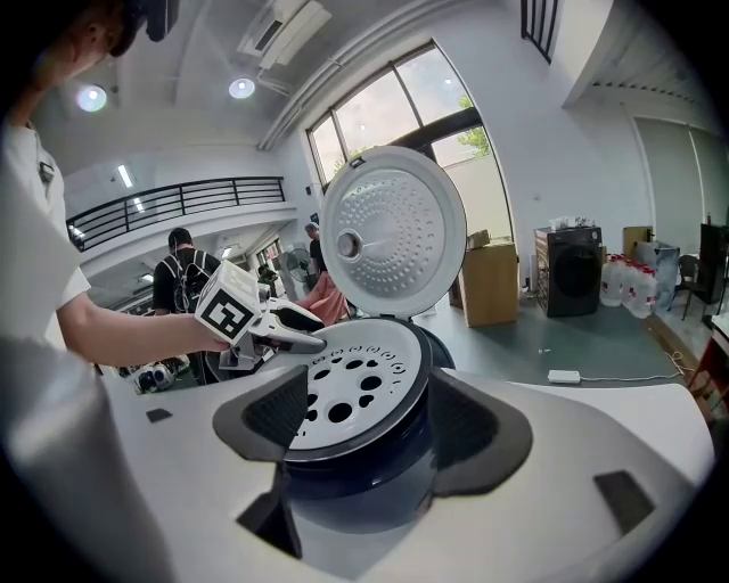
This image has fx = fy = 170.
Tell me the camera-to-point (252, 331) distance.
8 in.
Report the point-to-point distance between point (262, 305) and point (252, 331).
2 in.
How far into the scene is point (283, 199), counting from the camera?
165 in.
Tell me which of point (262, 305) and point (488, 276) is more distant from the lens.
Point (488, 276).
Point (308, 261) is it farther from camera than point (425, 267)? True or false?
True.
